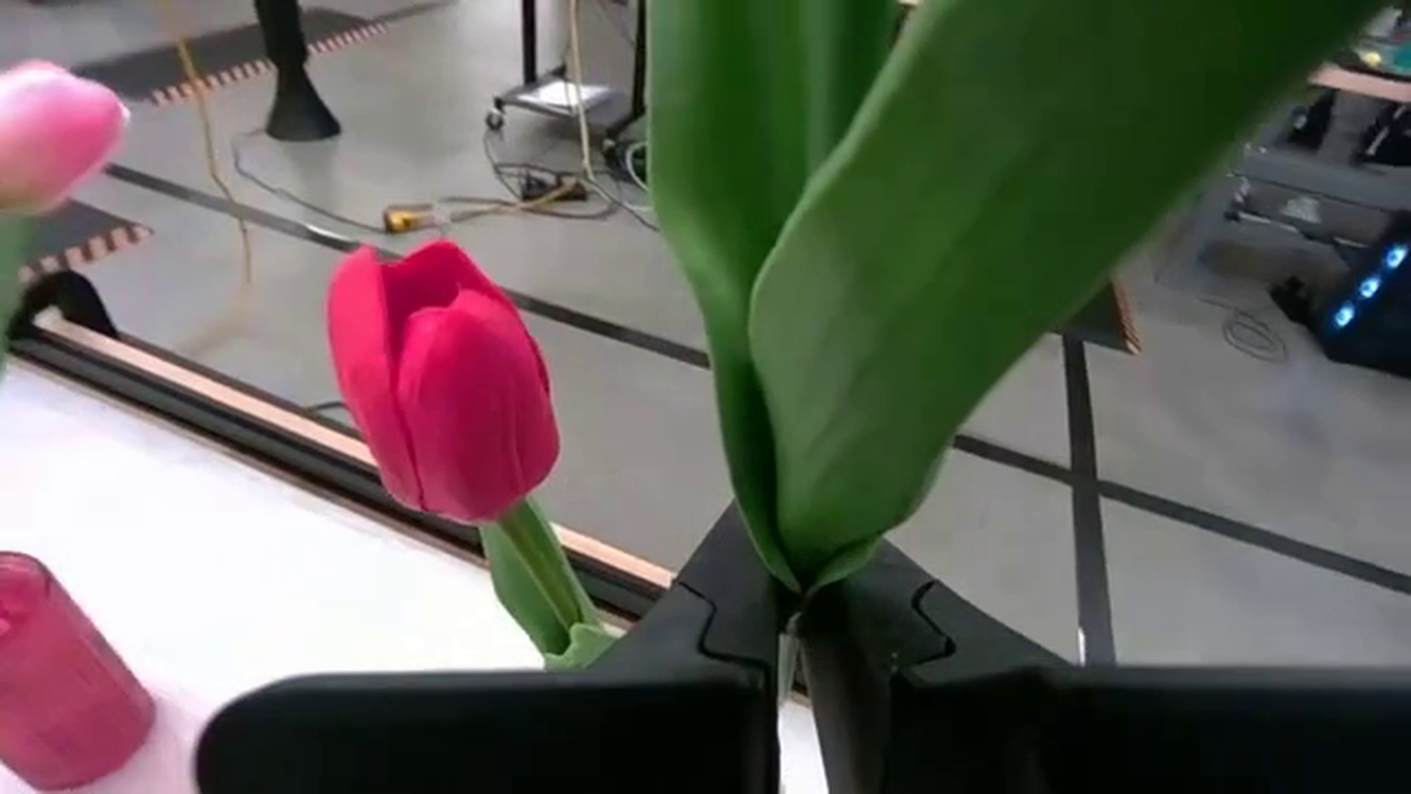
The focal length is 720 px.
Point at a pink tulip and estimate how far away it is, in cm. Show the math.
Position in the image: (60, 113)
Opposite edges: (63, 71), (63, 201)
Size in pixels = 201 − 71 = 130 px
Actual size ≈ 3.4 cm
Distance from the camera = focal length × actual size ÷ size in pixels = 720 × 3.4 ÷ 130 = 18.8 cm
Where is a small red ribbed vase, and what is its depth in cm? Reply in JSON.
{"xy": [76, 702], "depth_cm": 30.4}
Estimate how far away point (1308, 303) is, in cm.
272.1
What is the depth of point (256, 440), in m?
0.486
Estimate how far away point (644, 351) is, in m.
2.110
